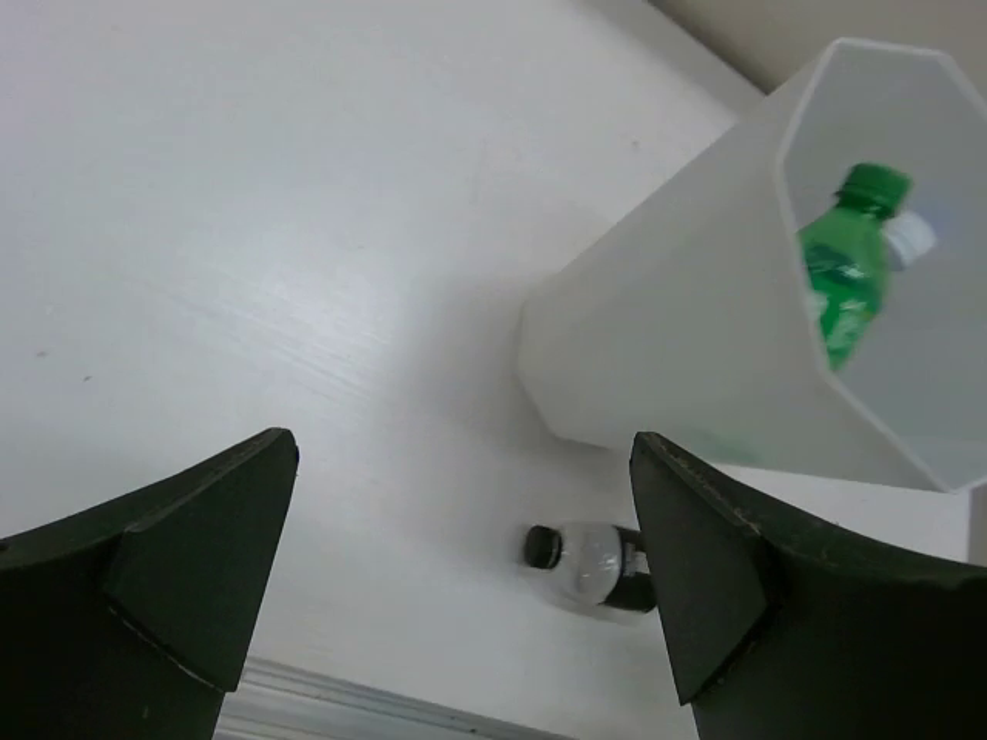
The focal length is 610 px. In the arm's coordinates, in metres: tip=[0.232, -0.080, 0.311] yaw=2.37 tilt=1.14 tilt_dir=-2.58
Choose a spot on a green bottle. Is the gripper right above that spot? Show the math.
Green bottle: at (844, 253)
Going straight down, the gripper lands at: (273, 474)
Gap right in the image ≈ 0.230 m
Gap up in the image ≈ 0.108 m
Image right, in the arm's axes = (cos(yaw), sin(yaw)) = (cos(2.37), sin(2.37)) = (-0.717, 0.697)
Image up, in the arm's axes = (-sin(yaw), cos(yaw)) = (-0.697, -0.717)
Move = gap right * image right + gap up * image up = 0.230 * (-0.717, 0.697) + 0.108 * (-0.697, -0.717) = (-0.240, 0.083) m
Target = tip + move = (0.232, -0.080) + (-0.240, 0.083) = (-0.008, 0.003) m
Length of the move = sqrt((-0.240)^2 + 0.083^2) = 0.254 m
Lined up (within 0.02 m)? 0.254 >= 0.02, so no
